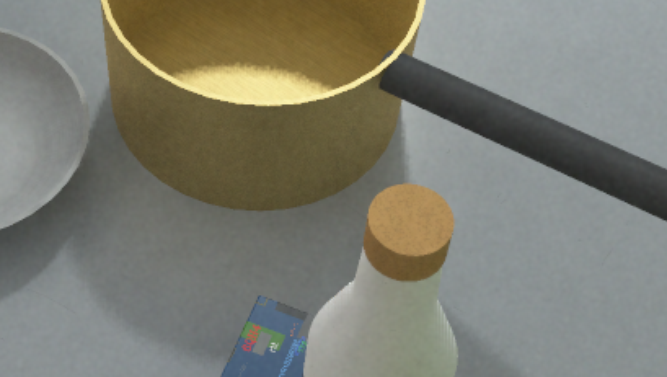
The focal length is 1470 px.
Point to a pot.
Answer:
(295, 26)

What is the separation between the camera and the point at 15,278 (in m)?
0.751

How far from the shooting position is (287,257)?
0.772 m

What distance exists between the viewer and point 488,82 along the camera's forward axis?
0.851 metres

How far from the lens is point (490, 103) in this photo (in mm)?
707

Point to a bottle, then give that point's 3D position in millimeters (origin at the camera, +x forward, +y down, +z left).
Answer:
(377, 368), at (556, 67, -16)
